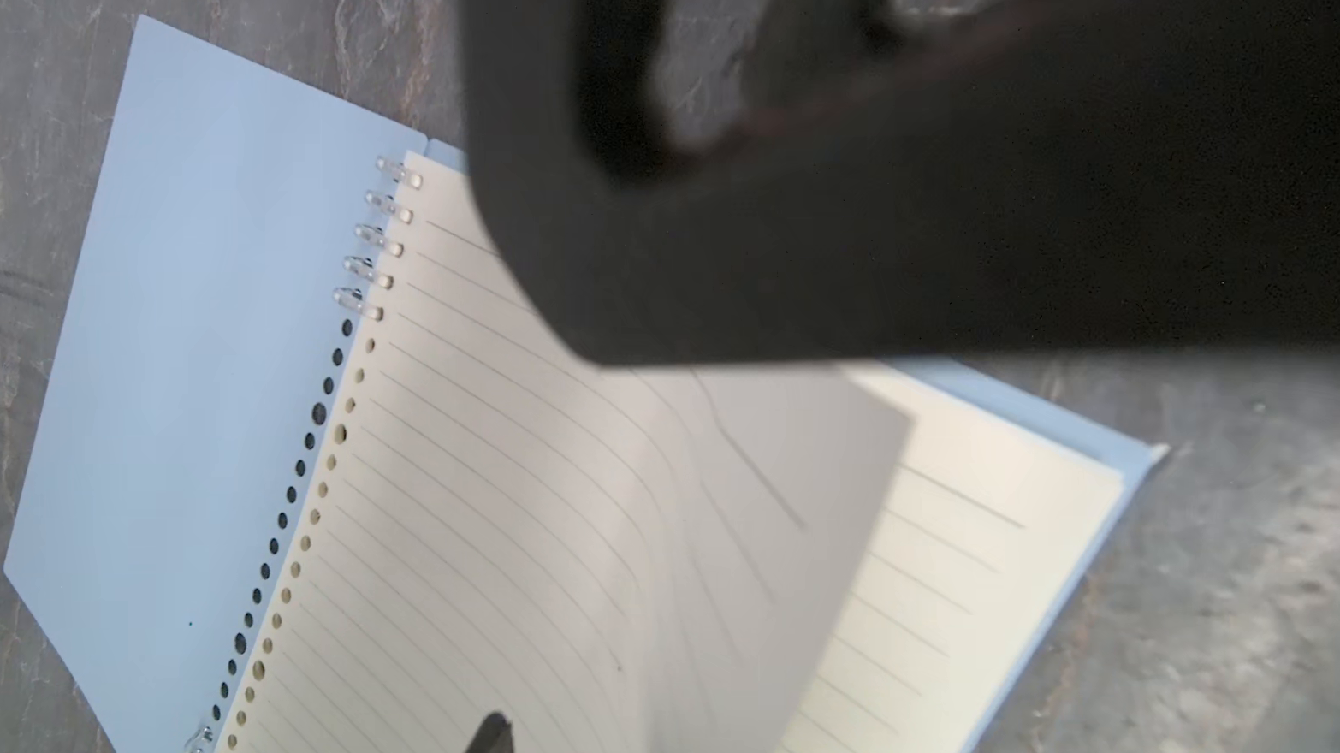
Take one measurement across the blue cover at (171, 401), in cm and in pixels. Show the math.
Physical size ≈ 26.3 cm
Edges: (76, 680), (284, 77)
Size in pixels = √((284 − 76)² + (680 − 77)²) = 638 px
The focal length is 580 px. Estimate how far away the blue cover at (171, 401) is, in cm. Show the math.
Depth = focal length × physical size ÷ size in pixels = 580 × 26.3 ÷ 638 = 23.9 cm
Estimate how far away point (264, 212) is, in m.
0.207
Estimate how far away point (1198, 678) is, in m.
0.099
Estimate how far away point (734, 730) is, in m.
0.134
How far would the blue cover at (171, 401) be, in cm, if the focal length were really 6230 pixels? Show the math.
Depth = focal length × physical size ÷ size in pixels = 6230 × 26.3 ÷ 638 = 256.8 cm
